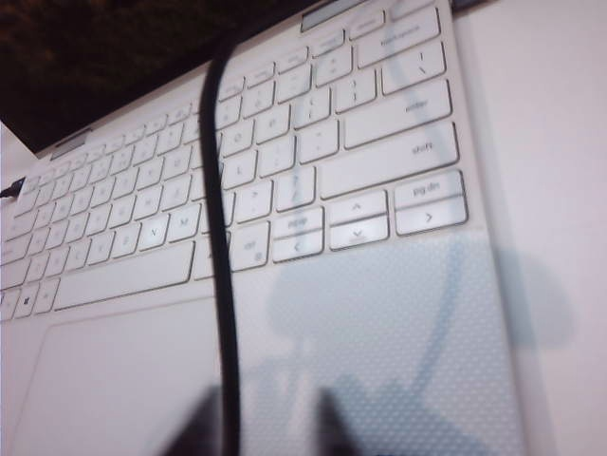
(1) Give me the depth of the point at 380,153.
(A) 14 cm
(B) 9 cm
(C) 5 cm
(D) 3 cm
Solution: A
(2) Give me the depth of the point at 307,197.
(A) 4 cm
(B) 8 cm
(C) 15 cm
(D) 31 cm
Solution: C
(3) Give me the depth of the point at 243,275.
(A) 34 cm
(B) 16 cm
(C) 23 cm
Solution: B
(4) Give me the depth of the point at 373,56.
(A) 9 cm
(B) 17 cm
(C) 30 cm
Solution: B
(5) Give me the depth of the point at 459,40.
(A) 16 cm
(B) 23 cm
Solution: A
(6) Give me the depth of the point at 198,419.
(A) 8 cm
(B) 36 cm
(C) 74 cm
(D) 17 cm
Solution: A
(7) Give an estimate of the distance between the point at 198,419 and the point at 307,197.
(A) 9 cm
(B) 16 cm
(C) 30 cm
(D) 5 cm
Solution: A
